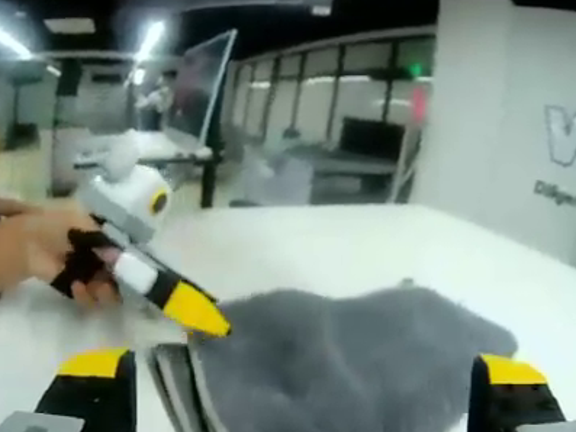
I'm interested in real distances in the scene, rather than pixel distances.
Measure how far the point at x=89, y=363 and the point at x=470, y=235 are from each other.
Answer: 903 millimeters
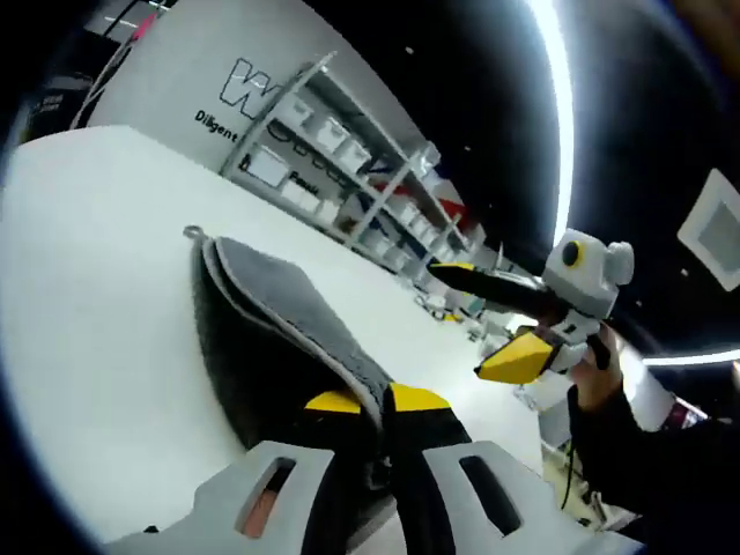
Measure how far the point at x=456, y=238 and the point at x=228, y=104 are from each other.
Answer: 4226 millimeters
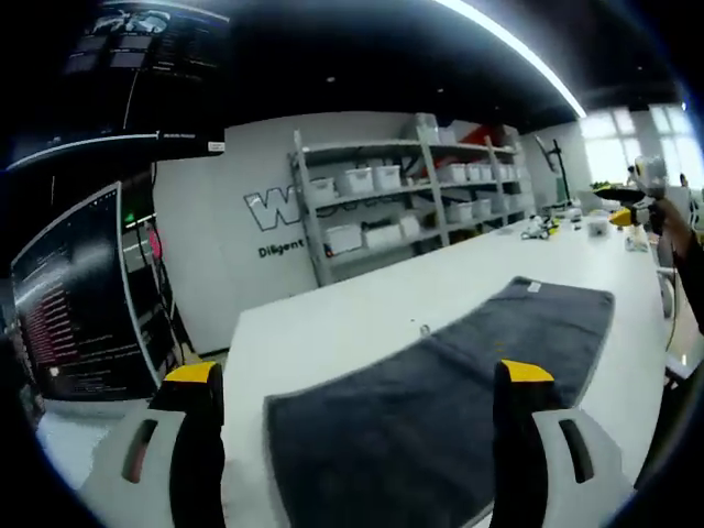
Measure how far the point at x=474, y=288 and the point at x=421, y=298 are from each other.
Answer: 165 millimeters
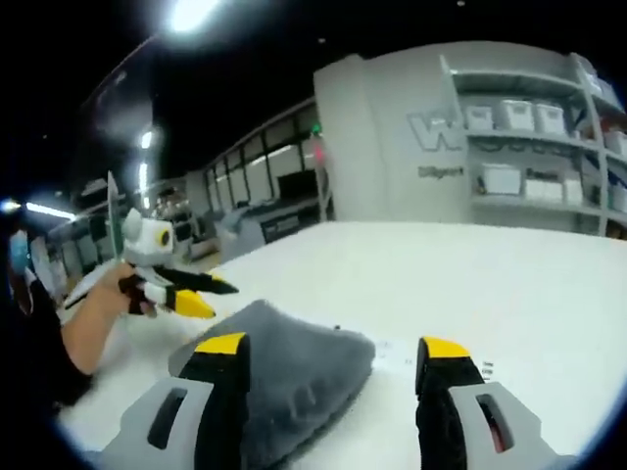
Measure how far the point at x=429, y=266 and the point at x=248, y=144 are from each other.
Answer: 4889 millimeters
